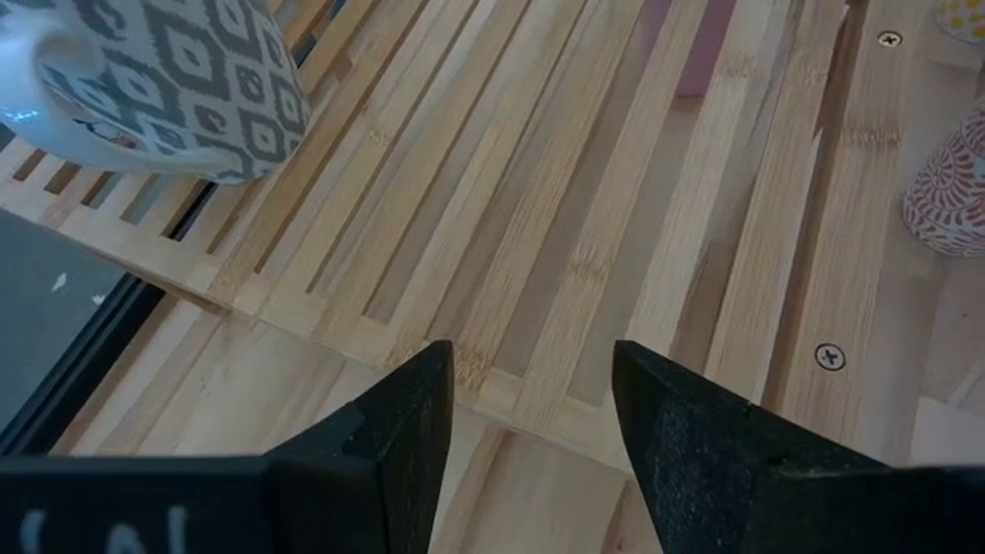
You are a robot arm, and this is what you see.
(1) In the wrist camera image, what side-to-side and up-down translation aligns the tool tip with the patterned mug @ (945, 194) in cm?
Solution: 26.2 right; 0.3 up
